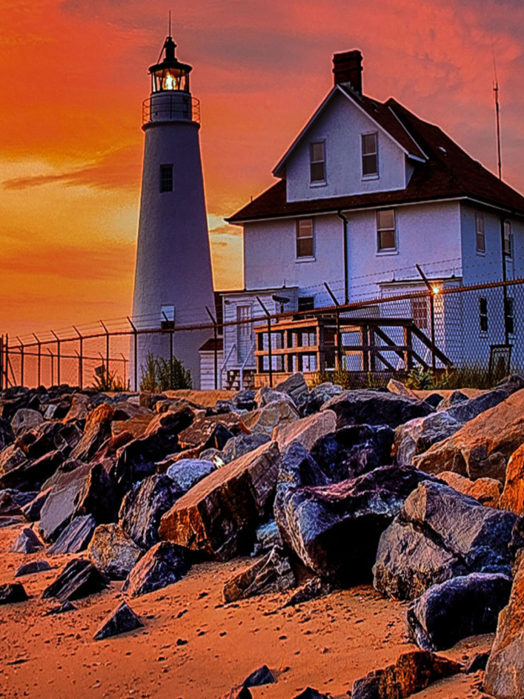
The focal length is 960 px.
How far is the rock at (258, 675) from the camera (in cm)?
465.2
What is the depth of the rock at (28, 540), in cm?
952.3
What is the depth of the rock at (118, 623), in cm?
610.9
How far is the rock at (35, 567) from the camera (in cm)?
834.4
